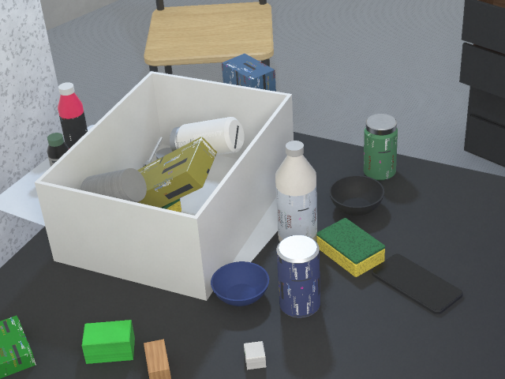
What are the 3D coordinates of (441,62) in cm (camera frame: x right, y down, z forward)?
(80.7, -54.1, 378.2)

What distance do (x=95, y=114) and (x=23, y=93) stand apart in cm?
158.4

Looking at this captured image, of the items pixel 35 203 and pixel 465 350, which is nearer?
pixel 465 350

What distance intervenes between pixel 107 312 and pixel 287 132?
48.4 cm

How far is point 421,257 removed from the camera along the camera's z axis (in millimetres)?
1515

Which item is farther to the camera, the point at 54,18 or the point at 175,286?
the point at 54,18

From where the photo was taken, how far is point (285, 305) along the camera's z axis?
4.612ft

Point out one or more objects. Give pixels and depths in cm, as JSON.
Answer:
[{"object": "can", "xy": [298, 275], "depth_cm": 135.5}, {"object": "block", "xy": [108, 342], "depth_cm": 133.4}]

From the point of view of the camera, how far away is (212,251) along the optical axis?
1.440 metres

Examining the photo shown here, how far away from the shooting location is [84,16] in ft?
14.375

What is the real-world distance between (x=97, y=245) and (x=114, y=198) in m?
0.117

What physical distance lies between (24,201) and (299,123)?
1867mm

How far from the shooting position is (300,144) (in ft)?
4.813

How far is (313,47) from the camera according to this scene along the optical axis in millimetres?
3963

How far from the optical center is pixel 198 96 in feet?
5.690

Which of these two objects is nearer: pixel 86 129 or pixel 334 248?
pixel 334 248

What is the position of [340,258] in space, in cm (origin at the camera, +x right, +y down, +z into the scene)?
(14.9, 11.7, 149.6)

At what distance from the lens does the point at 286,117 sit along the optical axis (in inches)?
64.87
